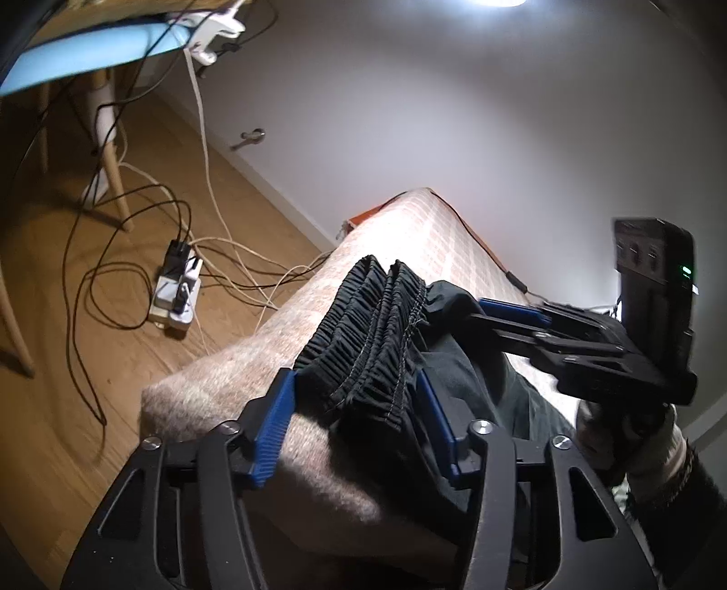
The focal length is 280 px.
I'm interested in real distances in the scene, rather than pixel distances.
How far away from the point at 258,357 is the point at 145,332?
0.36 m

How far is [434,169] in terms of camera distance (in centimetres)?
54.6

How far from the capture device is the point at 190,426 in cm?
8.8

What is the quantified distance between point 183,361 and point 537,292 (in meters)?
0.75

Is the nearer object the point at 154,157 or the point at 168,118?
the point at 154,157

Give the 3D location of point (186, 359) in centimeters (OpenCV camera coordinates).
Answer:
(-27.1, 9.1, 37.0)

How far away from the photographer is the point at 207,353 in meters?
0.40

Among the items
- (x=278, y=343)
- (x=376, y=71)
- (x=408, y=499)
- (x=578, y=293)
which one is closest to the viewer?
(x=408, y=499)

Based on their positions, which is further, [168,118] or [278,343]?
[168,118]

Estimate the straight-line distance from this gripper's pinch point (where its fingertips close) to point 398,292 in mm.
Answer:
45

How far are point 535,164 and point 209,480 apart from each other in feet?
2.18

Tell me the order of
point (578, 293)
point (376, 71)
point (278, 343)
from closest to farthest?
point (278, 343), point (376, 71), point (578, 293)

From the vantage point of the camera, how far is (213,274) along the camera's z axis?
481mm

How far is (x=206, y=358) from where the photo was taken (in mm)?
114

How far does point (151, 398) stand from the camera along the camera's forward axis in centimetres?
8.8

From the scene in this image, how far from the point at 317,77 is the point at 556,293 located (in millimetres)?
790

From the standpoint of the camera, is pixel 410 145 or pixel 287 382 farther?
pixel 410 145

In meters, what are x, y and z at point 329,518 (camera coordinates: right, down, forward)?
(-0.014, 0.099, 0.099)

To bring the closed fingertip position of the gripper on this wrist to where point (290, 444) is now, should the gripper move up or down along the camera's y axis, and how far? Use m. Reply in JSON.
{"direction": "down", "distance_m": 0.022}

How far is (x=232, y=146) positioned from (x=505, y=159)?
0.72m

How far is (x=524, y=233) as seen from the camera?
1.758 feet

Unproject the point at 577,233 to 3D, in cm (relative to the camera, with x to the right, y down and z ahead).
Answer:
(50.3, -15.8, 48.4)

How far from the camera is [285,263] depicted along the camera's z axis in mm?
631

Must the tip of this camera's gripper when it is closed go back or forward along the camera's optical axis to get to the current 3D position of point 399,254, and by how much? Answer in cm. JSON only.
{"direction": "forward", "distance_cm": 10.8}

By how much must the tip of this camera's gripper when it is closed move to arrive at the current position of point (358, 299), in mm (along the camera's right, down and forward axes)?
(0, -36, 7)

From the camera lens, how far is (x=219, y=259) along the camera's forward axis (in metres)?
0.51

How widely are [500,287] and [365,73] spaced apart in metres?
0.54
